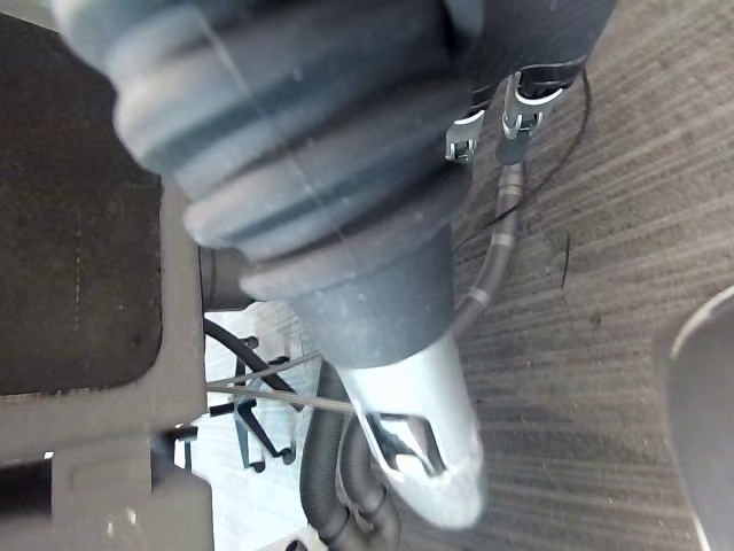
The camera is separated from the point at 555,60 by 7 cm.
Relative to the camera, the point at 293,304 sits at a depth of 7 cm.
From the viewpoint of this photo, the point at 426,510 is 10 cm away.
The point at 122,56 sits 4 cm from the camera.
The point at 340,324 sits 7 cm from the camera.
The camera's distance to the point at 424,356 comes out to 10 cm.
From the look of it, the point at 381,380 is 9 cm from the camera.
